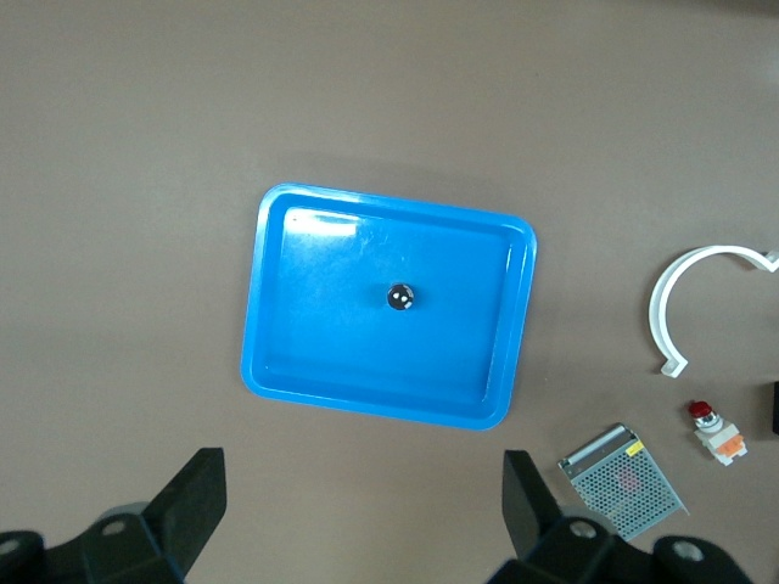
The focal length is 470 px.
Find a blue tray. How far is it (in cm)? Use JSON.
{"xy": [334, 340], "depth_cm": 60.5}
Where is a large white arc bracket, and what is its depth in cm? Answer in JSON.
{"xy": [674, 365], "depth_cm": 58.2}
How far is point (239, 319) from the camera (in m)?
0.607
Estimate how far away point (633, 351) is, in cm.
60.3
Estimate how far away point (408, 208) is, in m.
0.560
